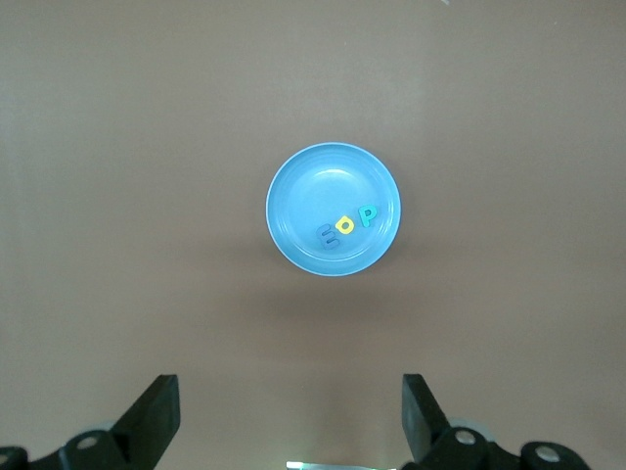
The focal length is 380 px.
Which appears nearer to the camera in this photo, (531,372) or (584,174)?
(584,174)

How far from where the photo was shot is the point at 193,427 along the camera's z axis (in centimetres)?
67.3

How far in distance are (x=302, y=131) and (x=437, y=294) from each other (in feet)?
1.071

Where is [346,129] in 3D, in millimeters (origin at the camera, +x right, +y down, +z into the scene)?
(45, -160, 555)

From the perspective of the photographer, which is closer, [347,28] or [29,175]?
[347,28]

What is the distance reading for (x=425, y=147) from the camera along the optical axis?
554 mm

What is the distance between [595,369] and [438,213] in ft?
1.211

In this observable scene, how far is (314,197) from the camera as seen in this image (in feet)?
1.876

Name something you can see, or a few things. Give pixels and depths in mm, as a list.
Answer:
- blue plate [293, 186]: 568 mm

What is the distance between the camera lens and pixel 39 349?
0.657m

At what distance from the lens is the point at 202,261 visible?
1.993ft

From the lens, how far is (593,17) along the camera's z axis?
0.508 m

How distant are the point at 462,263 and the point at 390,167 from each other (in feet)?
0.610

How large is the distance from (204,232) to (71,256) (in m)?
0.230

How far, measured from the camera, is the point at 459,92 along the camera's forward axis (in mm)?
536

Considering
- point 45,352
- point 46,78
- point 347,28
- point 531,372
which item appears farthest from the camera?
point 45,352

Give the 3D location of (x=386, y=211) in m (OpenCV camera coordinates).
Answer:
(0.105, -0.042, 0.563)

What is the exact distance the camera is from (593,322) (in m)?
0.595
